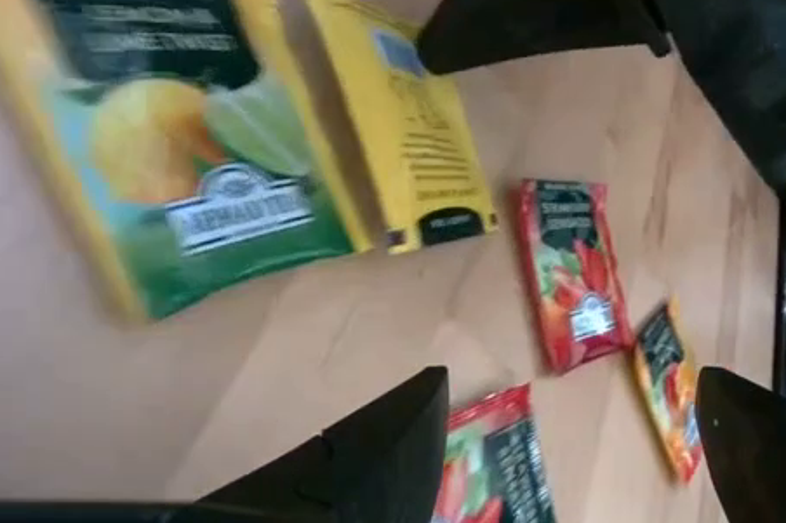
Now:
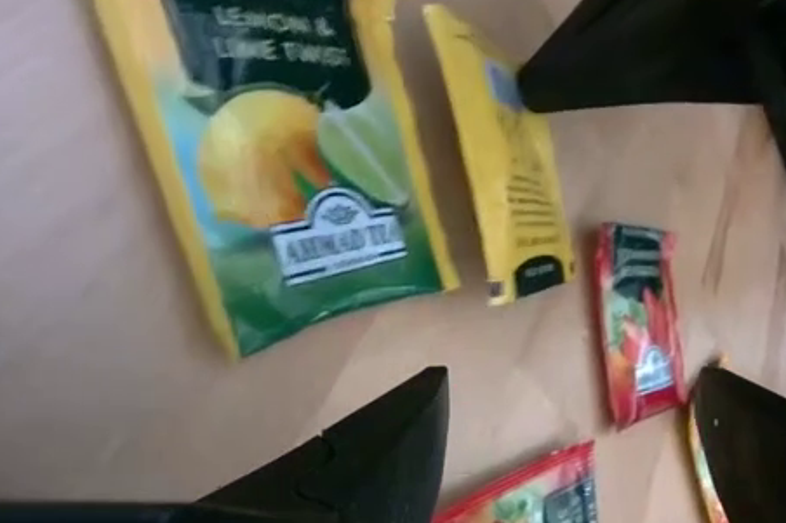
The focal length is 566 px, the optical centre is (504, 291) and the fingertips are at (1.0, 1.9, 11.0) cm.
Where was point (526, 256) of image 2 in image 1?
[432, 207]
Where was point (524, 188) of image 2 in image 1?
[424, 145]
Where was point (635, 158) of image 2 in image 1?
[558, 115]
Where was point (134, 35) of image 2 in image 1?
[8, 40]
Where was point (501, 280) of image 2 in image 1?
[402, 229]
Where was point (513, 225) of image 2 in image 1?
[413, 178]
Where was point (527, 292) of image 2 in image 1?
[436, 241]
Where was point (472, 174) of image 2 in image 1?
[362, 135]
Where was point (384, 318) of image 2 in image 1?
[298, 281]
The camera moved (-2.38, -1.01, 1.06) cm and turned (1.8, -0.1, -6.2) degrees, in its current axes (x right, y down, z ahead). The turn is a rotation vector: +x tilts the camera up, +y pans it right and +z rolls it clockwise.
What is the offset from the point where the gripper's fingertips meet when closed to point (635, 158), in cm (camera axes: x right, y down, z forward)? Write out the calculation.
Match in image 1: (558, 115)
Lens distortion: small
Without the rotation = (558, 115) rotated by (-1.8, 0.1, 6.2) degrees = (576, 141)
Disparity in x = 576 - 635 = -59 px
Pixels from centre = 576 - 504 = 72 px
Depth = (focal length * move right - pixels from centre * move ahead) / disparity = (566 * (-2.38) - 72 * 1.06) / (-59) = (-1347.08 - 76.32) / (-59) = -1423.4 / (-59) = 24.1 cm
Right of the camera = (x - centre x) * depth / focal length = (635 - 504) * 24.1 / 566 = 5.6 cm
Down from the camera = (y - centre y) * depth / focal length = (158 - 291) * 24.1 / 566 = -5.7 cm
Offset = (right, down, depth) - fingertips = (5.6, -5.7, 24.1) - (1.0, 1.9, 11.0) = (4.6, -7.6, 13.1) cm
Between the fingers? no
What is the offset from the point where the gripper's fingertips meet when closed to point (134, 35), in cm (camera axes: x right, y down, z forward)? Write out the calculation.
Match in image 1: (8, 40)
Lens distortion: small
Without the rotation = (8, 40) rotated by (-1.8, 0.1, 6.2) degrees = (46, 10)
Disparity in x = 46 - 134 = -88 px
Pixels from centre = 46 - 504 = -458 px
Depth = (focal length * move right - pixels from centre * move ahead) / disparity = (566 * (-2.38) - (-458) * 1.06) / (-88) = (-1347.08 - (-485.48)) / (-88) = -861.6 / (-88) = 9.8 cm
Right of the camera = (x - centre x) * depth / focal length = (134 - 504) * 9.8 / 566 = -6.4 cm
Down from the camera = (y - centre y) * depth / focal length = (35 - 291) * 9.8 / 566 = -4.4 cm
Offset = (right, down, depth) - fingertips = (-6.4, -4.4, 9.8) - (1.0, 1.9, 11.0) = (-7.4, -6.3, -1.2) cm
Between the fingers? no
